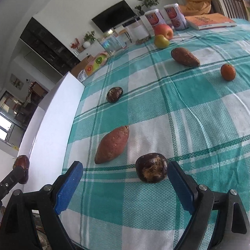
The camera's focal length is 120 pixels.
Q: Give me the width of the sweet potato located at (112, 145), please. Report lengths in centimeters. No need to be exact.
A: 4 cm
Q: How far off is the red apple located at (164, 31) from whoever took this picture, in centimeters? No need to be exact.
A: 29 cm
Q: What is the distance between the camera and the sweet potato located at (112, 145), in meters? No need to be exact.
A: 0.18 m
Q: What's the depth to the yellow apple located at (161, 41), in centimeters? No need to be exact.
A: 28 cm
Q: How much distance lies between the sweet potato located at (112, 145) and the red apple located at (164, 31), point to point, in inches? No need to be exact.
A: 16 in
